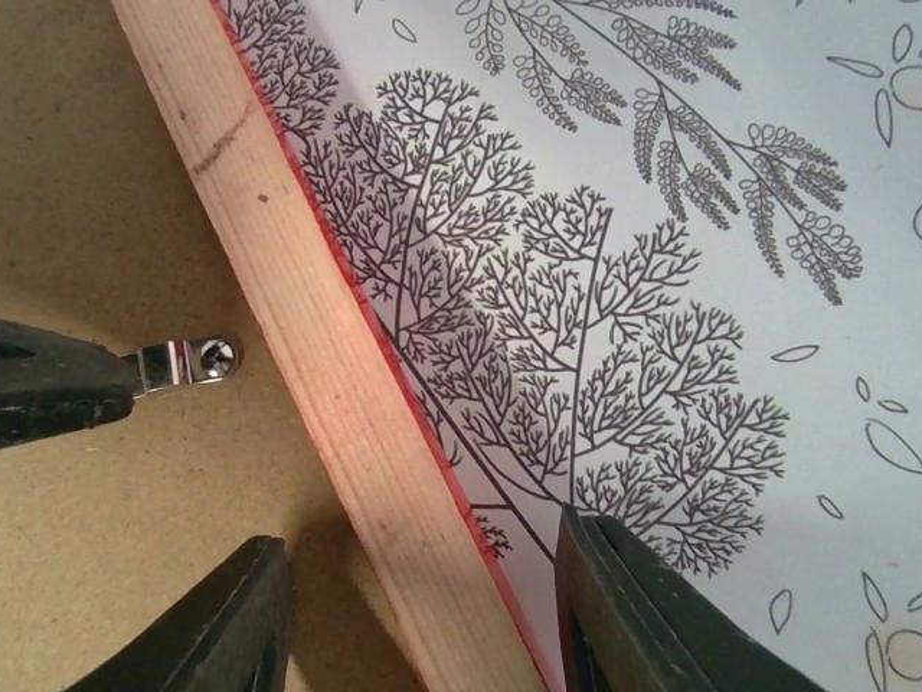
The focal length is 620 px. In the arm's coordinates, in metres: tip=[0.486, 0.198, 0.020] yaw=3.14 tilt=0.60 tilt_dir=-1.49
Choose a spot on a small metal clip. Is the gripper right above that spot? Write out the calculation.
Small metal clip: at (198, 361)
Going straight down, the gripper lands at: (422, 571)
Offset right in the picture: about -0.037 m
Offset up in the picture: about 0.033 m
Picture right, in the arm's axes = (cos(yaw), sin(yaw)) = (cos(3.14), sin(3.14)) = (-1.000, 0.002)
Picture up, in the arm's axes = (-sin(yaw), cos(yaw)) = (-0.002, -1.000)
Move = offset right * picture right + offset up * picture up = -0.037 * (-1.000, 0.002) + 0.033 * (-0.002, -1.000) = (0.037, -0.033) m
New position = tip + move = (0.486, 0.198) + (0.037, -0.033) = (0.523, 0.165) m
Length of the move = sqrt(0.037^2 + (-0.033)^2) = 0.050 m
Lined up (within 0.02 m)? 0.050 >= 0.02, so no
